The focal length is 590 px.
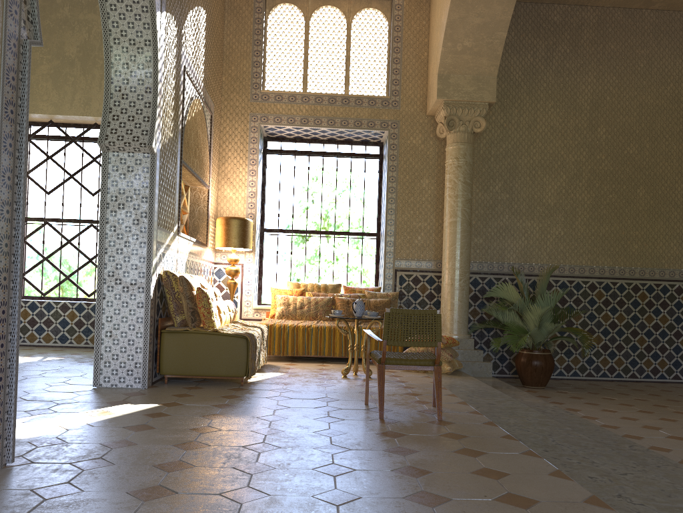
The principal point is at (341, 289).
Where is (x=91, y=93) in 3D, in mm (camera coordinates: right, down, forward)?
(-5388, -4218, 12705)

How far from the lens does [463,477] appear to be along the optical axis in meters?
4.39

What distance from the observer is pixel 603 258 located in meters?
13.2

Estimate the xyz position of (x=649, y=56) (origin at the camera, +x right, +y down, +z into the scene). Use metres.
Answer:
(6.90, -5.22, 13.24)

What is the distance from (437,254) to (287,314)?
3592 mm

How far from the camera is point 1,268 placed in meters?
4.13

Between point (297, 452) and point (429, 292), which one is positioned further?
point (429, 292)

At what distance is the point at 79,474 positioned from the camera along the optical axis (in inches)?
164

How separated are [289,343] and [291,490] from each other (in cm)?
758

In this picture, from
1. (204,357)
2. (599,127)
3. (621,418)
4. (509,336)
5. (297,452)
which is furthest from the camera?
(599,127)

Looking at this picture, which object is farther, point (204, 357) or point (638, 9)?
point (638, 9)

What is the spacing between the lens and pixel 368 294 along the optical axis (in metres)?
12.5

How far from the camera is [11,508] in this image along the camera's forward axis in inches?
137

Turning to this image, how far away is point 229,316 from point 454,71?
22.1 ft

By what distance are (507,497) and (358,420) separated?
2.49 meters

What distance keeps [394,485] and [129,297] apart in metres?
4.98

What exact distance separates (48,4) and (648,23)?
1320 cm

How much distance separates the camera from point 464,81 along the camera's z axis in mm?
11927

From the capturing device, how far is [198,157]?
1059 centimetres

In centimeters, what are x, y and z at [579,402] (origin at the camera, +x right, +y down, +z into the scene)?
(410, 195, 1019)

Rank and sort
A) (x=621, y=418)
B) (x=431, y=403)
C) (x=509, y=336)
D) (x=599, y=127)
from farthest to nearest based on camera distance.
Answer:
(x=599, y=127) → (x=509, y=336) → (x=621, y=418) → (x=431, y=403)

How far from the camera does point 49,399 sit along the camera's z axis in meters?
6.81

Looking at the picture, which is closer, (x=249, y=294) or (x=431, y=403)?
(x=431, y=403)
